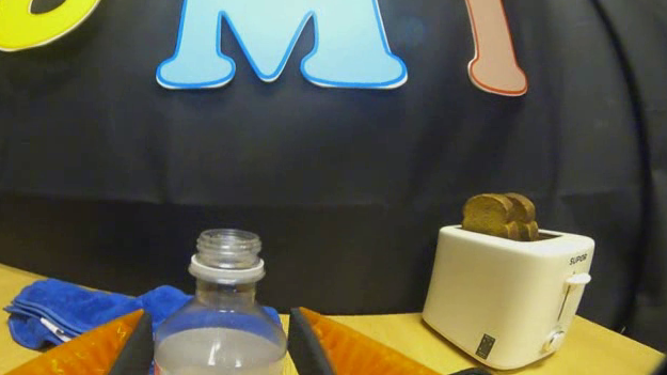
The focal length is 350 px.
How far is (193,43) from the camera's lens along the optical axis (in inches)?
17.19

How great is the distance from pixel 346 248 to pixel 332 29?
35.8 cm

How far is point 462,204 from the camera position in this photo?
0.496 metres

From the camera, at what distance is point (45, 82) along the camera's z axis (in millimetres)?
399

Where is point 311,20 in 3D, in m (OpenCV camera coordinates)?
(-0.016, -0.280, 0.460)

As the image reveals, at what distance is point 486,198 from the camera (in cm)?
39.8

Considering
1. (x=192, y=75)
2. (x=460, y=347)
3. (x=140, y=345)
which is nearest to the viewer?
(x=140, y=345)

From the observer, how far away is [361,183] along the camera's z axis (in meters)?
0.471

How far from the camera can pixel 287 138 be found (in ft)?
1.497

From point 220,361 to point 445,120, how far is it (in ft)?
1.559

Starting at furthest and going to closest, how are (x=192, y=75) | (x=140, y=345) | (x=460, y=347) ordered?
1. (x=192, y=75)
2. (x=460, y=347)
3. (x=140, y=345)

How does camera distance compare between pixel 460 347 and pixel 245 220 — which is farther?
pixel 245 220

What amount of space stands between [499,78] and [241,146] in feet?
1.472

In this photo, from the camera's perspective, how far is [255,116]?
0.451m

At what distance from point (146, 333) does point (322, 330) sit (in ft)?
0.239

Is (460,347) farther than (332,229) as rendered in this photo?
No

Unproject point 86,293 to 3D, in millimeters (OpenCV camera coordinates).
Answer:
(-308, 168, 341)

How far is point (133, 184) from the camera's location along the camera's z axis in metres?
0.430

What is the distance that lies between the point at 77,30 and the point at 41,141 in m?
0.240

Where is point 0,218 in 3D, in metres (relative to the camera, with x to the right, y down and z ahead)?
(-0.588, 0.079, 0.395)

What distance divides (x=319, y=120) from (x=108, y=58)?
0.358 m

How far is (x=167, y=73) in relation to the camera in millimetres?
432
